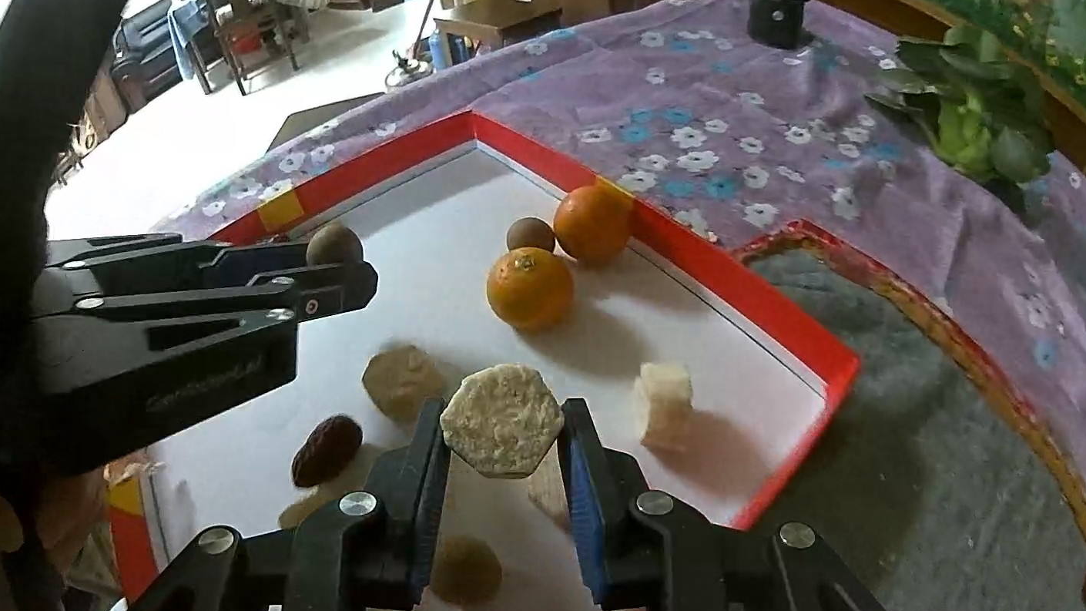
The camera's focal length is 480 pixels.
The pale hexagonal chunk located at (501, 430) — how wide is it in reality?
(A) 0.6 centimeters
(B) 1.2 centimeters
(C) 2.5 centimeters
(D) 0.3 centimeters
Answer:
(C) 2.5 centimeters
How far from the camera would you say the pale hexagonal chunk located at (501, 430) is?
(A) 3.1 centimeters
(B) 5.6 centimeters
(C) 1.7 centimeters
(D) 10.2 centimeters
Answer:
(D) 10.2 centimeters
